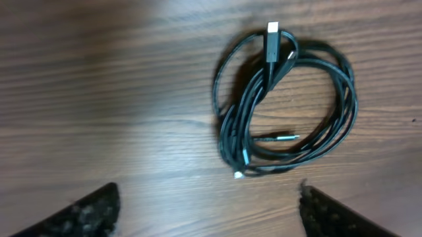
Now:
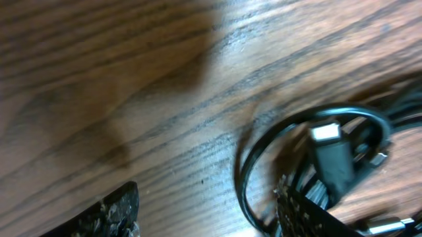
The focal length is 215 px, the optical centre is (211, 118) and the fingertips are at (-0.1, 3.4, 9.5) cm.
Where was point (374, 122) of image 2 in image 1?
[292, 41]
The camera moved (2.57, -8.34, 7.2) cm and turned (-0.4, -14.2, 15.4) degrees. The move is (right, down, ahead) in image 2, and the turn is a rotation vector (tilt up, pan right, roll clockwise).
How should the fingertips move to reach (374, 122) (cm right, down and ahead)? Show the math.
Match in image 1: (292, 41)
Lens distortion: small
Without the rotation = (292, 41) rotated by (0.4, 14.2, -15.4) degrees = (332, 1)
Parallax in y = 1 − 122 = -121 px
Pixels from centre = 1 − 118 = -117 px
Depth = (focal length × move down − pixels from centre × move ahead) ÷ parallax = (215 × (-8.34) − (-117) × 7.2) ÷ (-121) = (-1793.1 − (-842.4)) ÷ (-121) = -950.7 ÷ (-121) = 7.9 cm
Right of the camera = (x − centre x) × depth ÷ focal length = (374 − 211) × 7.9 ÷ 215 = 6.0 cm
Down from the camera = (y − centre y) × depth ÷ focal length = (122 − 118) × 7.9 ÷ 215 = 0.1 cm
From the fingertips = (right, down, depth) − fingertips = (6.0, 0.1, 7.9) − (-0.1, 3.4, 9.5) = (6.1, -3.3, -1.6) cm
Between the fingers? no
